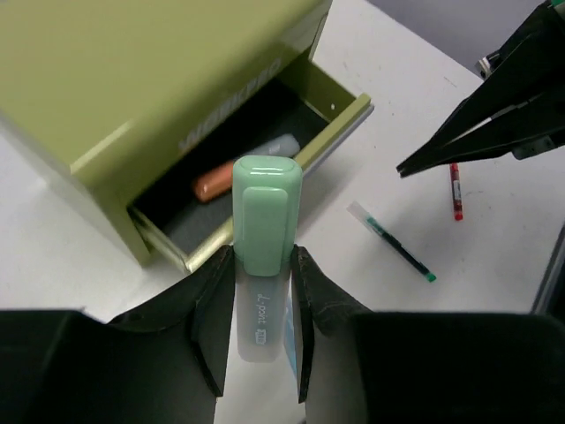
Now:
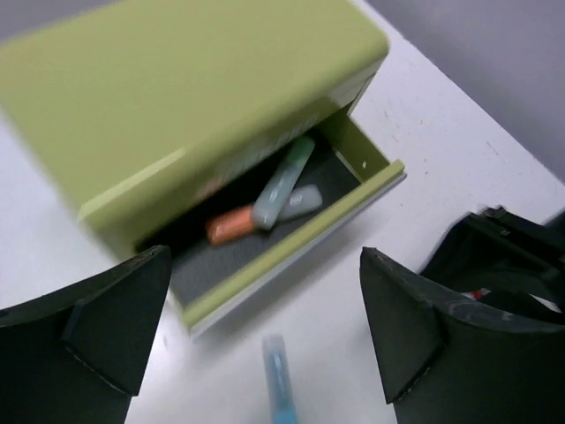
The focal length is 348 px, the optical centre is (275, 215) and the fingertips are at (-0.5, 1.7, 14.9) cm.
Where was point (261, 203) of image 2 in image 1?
[242, 157]
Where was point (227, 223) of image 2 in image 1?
[212, 179]
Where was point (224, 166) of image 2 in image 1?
[201, 115]
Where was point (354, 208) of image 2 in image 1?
[328, 146]
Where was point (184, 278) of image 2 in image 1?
[181, 235]
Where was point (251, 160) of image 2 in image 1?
[225, 108]
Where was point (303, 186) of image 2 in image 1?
[279, 136]
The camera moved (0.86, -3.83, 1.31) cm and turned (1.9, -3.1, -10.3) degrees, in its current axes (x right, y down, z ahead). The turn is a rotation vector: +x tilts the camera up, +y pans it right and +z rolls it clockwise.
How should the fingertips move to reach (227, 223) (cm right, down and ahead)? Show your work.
In image 1: (212, 179)
Lens distortion: small
With the camera's turn undone = (212, 179) rotated by (-1.9, 3.1, 10.3) degrees = (238, 182)
Shift in y = 182 - 223 = -41 px
Pixels from centre = 182 - 215 = -33 px
Depth = (focal length * move down - pixels from centre * move ahead) / shift = (348 * (-3.83) - (-33) * 1.31) / (-41) = (-1332.84 - (-43.23)) / (-41) = -1289.61 / (-41) = 31.5 cm
Right of the camera = (x - centre x) * depth / focal length = (227 - 275) * 31.5 / 348 = -4.3 cm
Down from the camera = (y - centre y) * depth / focal length = (223 - 215) * 31.5 / 348 = 0.7 cm
From the fingertips = (right, down, depth) - fingertips = (-4.3, 0.7, 31.5) - (-0.5, 1.7, 14.9) = (-3.8, -1.0, 16.6) cm
Is that point where the fingertips would close? no
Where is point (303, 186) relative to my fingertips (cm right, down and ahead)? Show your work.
In image 1: (279, 136)
Lens distortion: small
With the camera's turn undone = (279, 136) rotated by (-1.9, 3.1, 10.3) degrees = (311, 151)
Shift in y = 151 - 186 = -35 px
Pixels from centre = 151 - 215 = -64 px
Depth = (focal length * move down - pixels from centre * move ahead) / shift = (348 * (-3.83) - (-64) * 1.31) / (-35) = (-1332.84 - (-83.84)) / (-35) = -1249 / (-35) = 35.7 cm
Right of the camera = (x - centre x) * depth / focal length = (303 - 275) * 35.7 / 348 = 2.9 cm
Down from the camera = (y - centre y) * depth / focal length = (186 - 215) * 35.7 / 348 = -3.0 cm
From the fingertips = (right, down, depth) - fingertips = (2.9, -3.0, 35.7) - (-0.5, 1.7, 14.9) = (3.4, -4.7, 20.8) cm
Is that point where the fingertips would close? no
